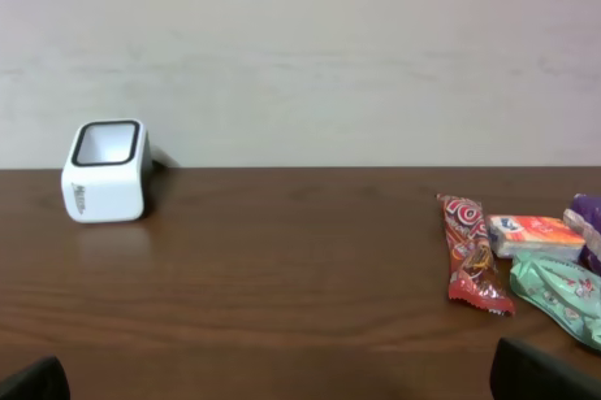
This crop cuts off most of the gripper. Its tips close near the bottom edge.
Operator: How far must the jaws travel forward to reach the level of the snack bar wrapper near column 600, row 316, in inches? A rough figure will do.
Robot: 7
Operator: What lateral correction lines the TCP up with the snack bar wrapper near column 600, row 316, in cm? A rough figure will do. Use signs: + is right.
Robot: +24
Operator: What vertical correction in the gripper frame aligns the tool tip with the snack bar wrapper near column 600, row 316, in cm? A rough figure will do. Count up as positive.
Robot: -11
